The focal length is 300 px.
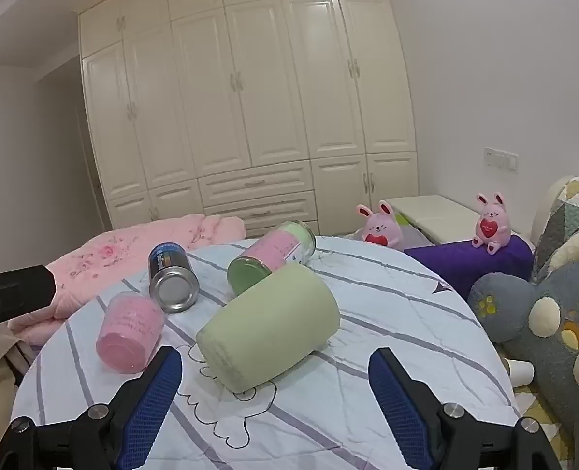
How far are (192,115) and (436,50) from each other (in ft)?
5.250

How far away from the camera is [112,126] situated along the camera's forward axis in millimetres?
1829

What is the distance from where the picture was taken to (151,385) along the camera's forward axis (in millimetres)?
79

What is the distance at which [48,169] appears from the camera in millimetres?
2256

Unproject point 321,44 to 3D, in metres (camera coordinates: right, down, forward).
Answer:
(0.228, -1.310, 1.731)

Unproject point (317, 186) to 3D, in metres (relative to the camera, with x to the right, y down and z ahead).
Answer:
(0.192, -0.338, 2.040)

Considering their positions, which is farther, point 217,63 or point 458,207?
point 217,63

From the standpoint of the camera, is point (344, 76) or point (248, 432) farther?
point (344, 76)

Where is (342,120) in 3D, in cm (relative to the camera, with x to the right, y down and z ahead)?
(36.3, -78.5, 190.0)

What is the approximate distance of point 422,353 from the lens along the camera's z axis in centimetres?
22.2

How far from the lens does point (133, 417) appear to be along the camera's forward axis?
63 mm

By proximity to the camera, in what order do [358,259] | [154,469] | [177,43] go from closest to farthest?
1. [154,469]
2. [358,259]
3. [177,43]

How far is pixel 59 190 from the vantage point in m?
2.439

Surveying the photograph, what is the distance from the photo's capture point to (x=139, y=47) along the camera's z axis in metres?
1.655

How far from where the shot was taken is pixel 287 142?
1.944 m

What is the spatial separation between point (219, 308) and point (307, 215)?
1.781 meters

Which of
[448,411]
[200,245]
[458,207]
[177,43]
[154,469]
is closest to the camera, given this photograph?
[448,411]

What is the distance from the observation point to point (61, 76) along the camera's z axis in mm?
2212

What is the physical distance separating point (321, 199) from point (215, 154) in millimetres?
795

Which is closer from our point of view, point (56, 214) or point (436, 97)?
point (436, 97)

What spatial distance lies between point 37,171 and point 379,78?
3.070 metres

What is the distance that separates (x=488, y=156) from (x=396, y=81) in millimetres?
978

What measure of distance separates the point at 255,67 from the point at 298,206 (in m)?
1.016
